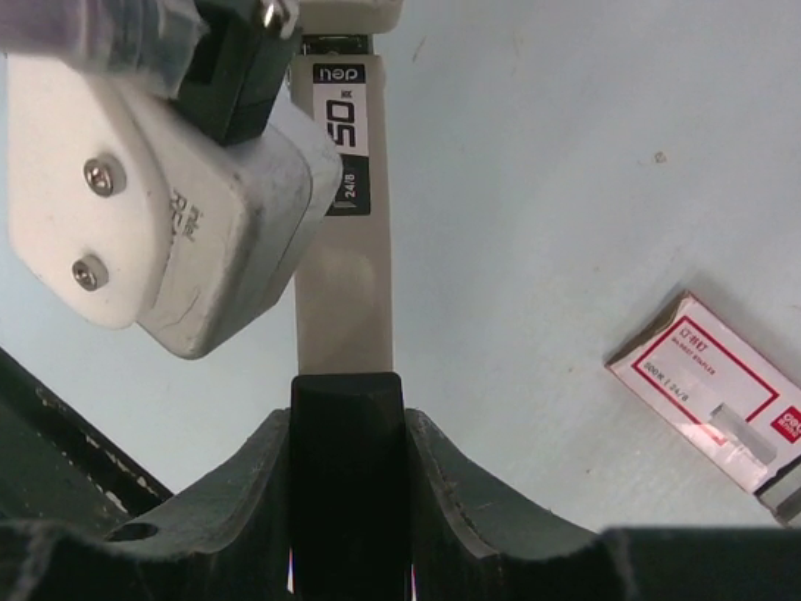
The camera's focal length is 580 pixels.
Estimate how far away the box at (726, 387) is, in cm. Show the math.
True size ~ 3.9 cm
Opposite edges: (685, 435), (758, 353)
Size in pixels = sqrt((758 - 685)**2 + (435 - 353)**2) = 110 px
Depth = focal length * true size / size in pixels = 580 * 3.9 / 110 = 20.6 cm
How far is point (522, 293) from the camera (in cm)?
23.7
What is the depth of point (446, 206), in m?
0.24
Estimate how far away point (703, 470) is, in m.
0.22
